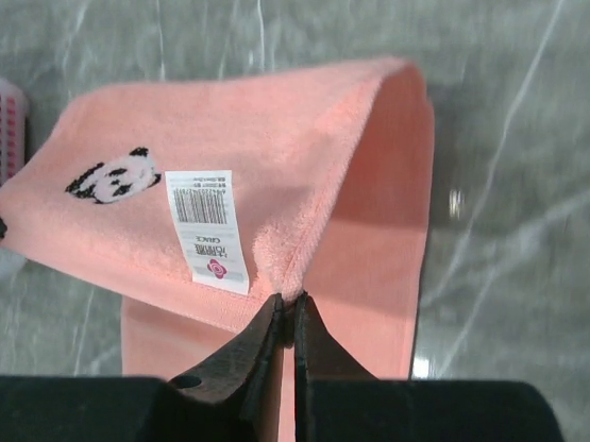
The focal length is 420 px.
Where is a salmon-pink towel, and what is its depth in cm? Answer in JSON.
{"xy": [324, 148], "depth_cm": 16.6}
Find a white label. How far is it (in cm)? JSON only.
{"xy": [199, 196], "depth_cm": 15.3}
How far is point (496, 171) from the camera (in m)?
0.209
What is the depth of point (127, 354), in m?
0.365
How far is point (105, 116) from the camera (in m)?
0.272
